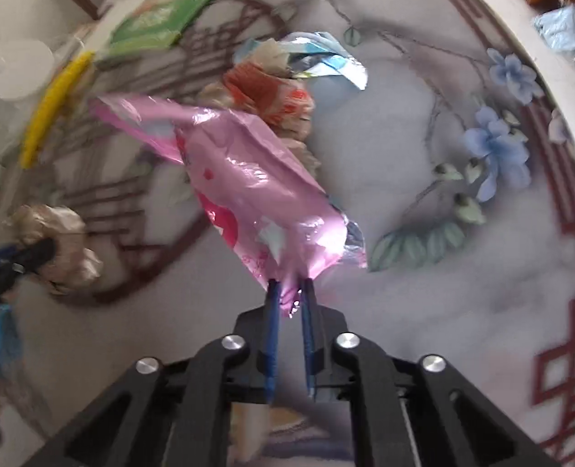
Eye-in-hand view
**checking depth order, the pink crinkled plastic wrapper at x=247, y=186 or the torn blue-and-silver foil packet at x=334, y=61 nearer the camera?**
The pink crinkled plastic wrapper

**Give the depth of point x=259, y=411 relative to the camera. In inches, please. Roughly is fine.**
Approx. 6 inches

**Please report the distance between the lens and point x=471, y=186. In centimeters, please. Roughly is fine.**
Approx. 14 centimeters

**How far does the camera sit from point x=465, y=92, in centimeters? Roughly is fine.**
Approx. 16 centimeters

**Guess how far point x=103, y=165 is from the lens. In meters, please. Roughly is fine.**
Approx. 0.23 meters

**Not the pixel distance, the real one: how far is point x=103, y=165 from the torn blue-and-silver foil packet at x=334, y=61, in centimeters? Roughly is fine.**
Approx. 23 centimeters

